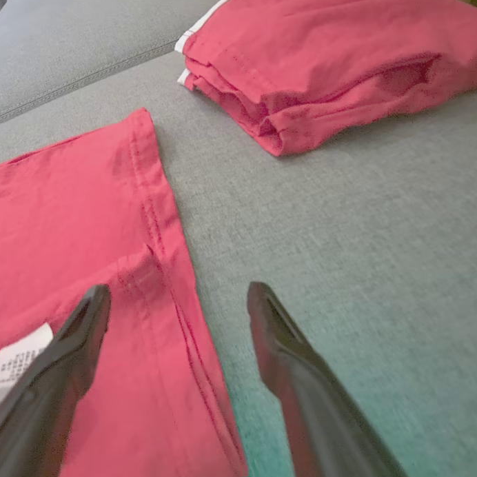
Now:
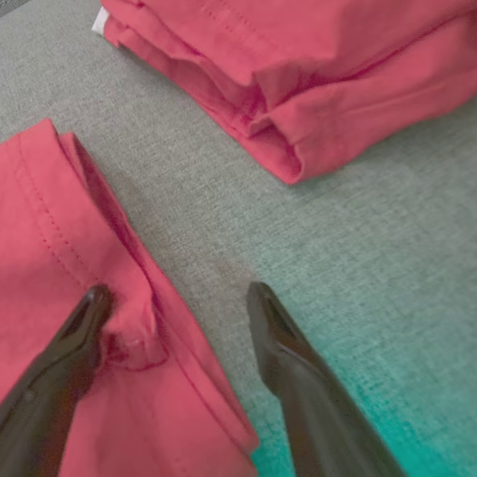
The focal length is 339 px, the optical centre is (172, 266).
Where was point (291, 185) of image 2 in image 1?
[278, 157]
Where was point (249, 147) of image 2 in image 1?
[258, 140]
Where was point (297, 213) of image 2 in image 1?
[280, 171]
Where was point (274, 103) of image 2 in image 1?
[272, 112]
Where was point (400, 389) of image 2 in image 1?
[320, 249]
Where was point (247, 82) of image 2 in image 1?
[258, 101]
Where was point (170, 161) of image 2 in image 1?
[212, 146]
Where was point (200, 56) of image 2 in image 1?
[237, 90]
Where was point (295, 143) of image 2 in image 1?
[280, 131]
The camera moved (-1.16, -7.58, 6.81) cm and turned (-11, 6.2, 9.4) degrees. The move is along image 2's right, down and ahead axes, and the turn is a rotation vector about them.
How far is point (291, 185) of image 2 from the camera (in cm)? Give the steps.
Match in image 1: (278, 157)
Lens distortion: small
Corrected for the turn = (278, 157) rotated by (11, -6.2, -9.4) degrees = (221, 69)
Disparity in y = 69 − 185 = -116 px
Pixels from centre = 69 − 266 = -197 px
Depth = (focal length × move down − pixels from centre × move ahead) / disparity = (339 × (-7.58) − (-197) × 6.81) / (-116) = (-2569.62 − (-1341.57)) / (-116) = -1228.05 / (-116) = 10.6 cm
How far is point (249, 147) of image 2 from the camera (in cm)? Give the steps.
Match in image 1: (258, 140)
Lens distortion: small
Corrected for the turn = (258, 140) rotated by (11, -6.2, -9.4) degrees = (198, 52)
Disparity in y = 52 − 147 = -95 px
Pixels from centre = 52 − 266 = -214 px
Depth = (focal length × move down − pixels from centre × move ahead) / disparity = (339 × (-7.58) − (-214) × 6.81) / (-95) = (-2569.62 − (-1457.34)) / (-95) = -1112.28 / (-95) = 11.7 cm
